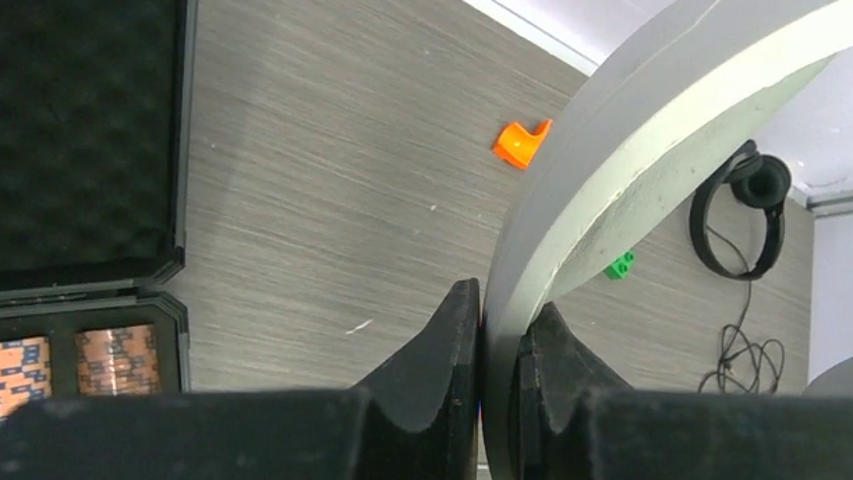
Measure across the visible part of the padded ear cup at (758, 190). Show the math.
Actual size: about 6.9 cm
Edge pixels: (744, 204), (785, 165)
Apparent size = sqrt((785 - 744)^2 + (204 - 165)^2) = 57 px
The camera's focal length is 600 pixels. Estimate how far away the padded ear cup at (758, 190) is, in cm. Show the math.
Distance = focal length * actual size / apparent size = 600 * 6.9 / 57 = 72.6 cm
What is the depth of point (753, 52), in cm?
8.6
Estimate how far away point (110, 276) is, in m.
0.346
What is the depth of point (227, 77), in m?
0.454
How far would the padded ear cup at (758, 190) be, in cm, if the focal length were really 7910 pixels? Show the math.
Distance = focal length * actual size / apparent size = 7910 * 6.9 / 57 = 957.5 cm
